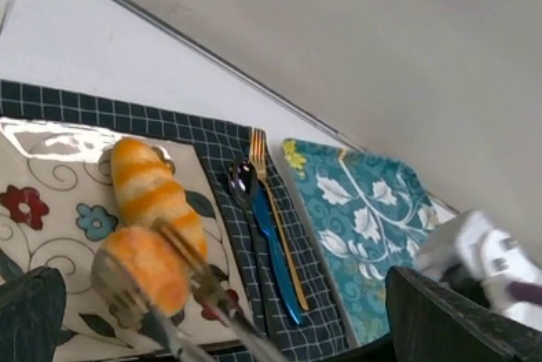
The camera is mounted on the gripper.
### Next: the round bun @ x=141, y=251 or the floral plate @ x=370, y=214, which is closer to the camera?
Going with the round bun.

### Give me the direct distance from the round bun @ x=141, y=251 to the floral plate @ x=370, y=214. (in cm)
Estimated: 40.0 cm.

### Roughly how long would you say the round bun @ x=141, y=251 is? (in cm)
Roughly 6.4 cm.

